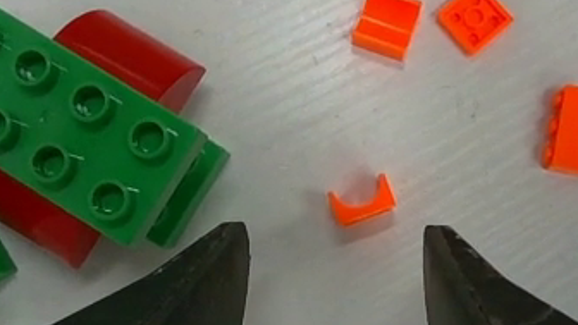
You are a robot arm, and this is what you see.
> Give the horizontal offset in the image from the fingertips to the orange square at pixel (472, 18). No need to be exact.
right by 4 cm
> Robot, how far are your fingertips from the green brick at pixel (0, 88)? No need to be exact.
9 cm
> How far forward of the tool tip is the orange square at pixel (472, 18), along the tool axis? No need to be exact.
7 cm
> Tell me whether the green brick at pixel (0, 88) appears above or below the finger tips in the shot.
above
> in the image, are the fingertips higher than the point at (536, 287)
yes
